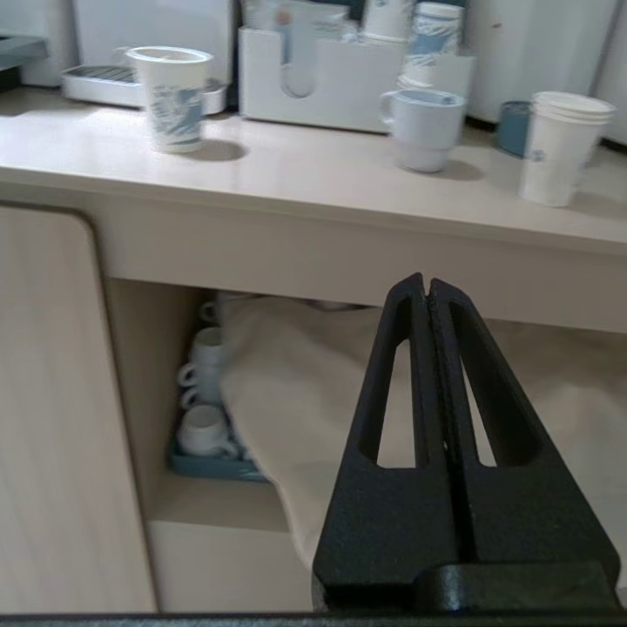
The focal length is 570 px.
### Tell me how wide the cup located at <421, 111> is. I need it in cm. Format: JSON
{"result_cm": 7}

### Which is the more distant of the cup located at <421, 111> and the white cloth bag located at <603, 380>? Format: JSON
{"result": "white cloth bag"}

